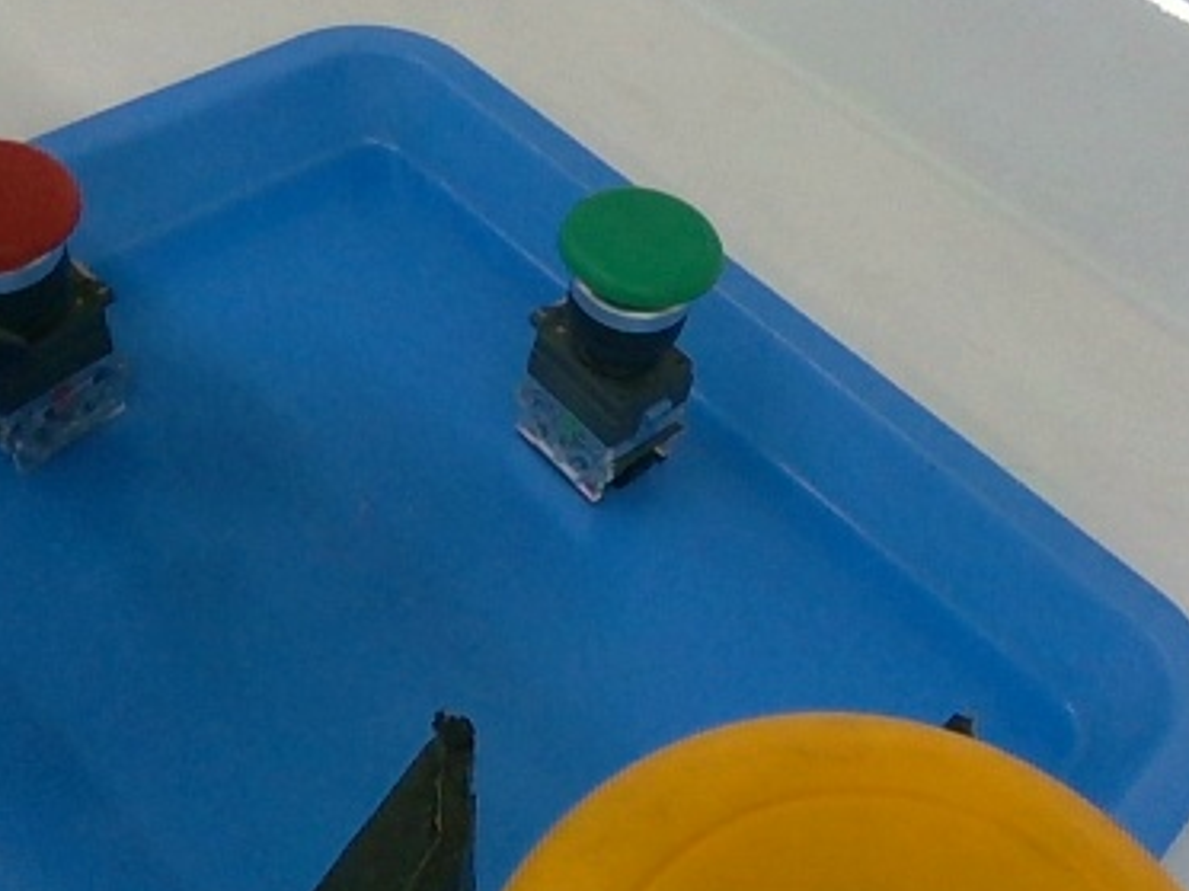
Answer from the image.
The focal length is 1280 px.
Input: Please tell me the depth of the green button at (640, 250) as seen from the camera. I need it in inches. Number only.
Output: 11.5
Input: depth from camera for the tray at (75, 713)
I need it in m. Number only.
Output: 0.281
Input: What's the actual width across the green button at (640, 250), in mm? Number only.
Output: 37
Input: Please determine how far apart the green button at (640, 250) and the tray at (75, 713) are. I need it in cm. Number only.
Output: 16.4
